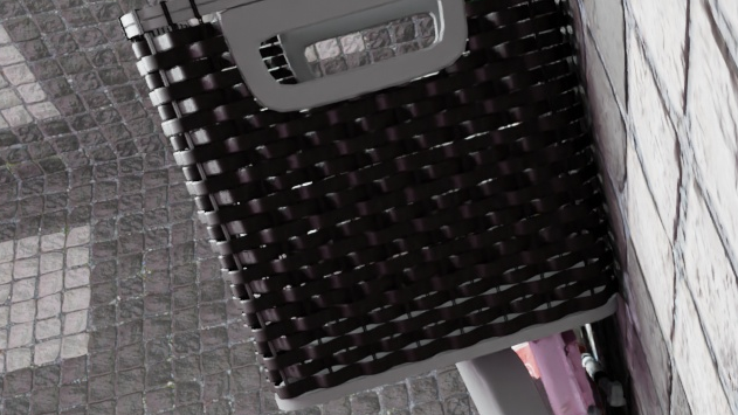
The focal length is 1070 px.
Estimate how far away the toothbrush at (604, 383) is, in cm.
85.5
